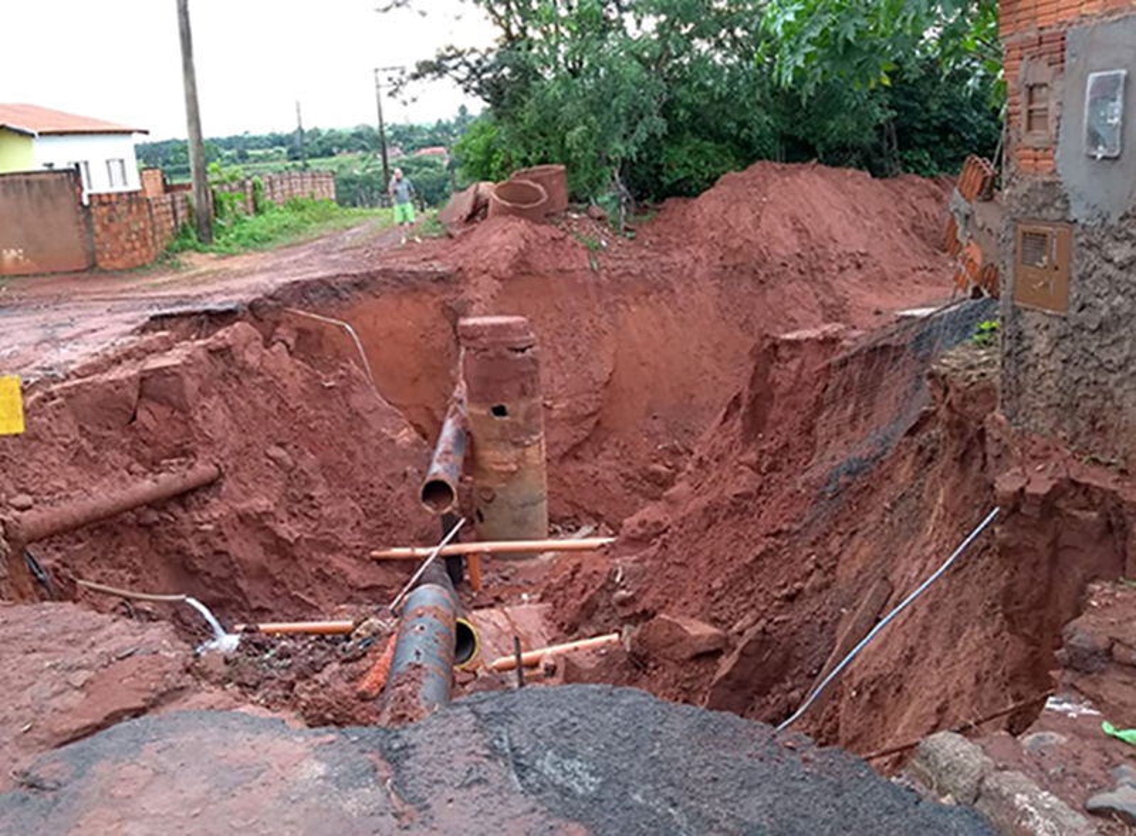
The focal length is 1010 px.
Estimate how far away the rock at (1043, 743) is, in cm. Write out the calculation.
Edge pixels: (1019, 742), (1067, 740)
Actual size ≈ 18.2 cm
Size in pixels = √((1067 − 1019)² + (742 − 740)²) = 48 px
Distance from the camera = focal length × actual size / size in pixels = 1010 × 18.2 / 48 = 383.0 cm
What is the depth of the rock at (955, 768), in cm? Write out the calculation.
Edge pixels: (914, 750), (979, 791)
Actual size ≈ 28.1 cm
Size in pixels = √((979 − 914)² + (791 − 750)²) = 77 px
Distance from the camera = focal length × actual size / size in pixels = 1010 × 28.1 / 77 = 368.6 cm
